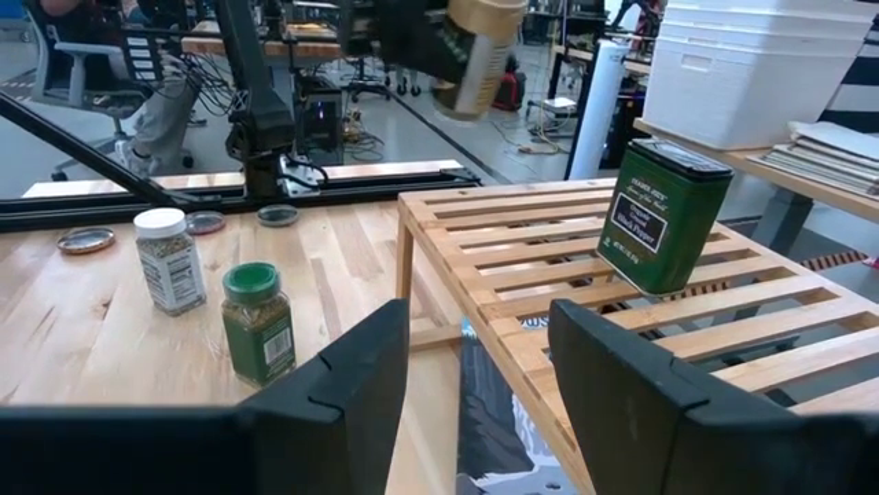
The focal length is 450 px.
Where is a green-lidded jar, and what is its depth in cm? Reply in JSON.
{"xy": [257, 321], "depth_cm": 36.3}
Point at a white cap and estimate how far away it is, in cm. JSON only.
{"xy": [160, 222], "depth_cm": 43.8}
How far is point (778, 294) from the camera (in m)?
0.284
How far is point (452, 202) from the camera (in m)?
0.370
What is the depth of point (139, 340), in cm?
44.2
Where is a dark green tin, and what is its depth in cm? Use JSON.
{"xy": [673, 183], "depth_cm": 24.8}
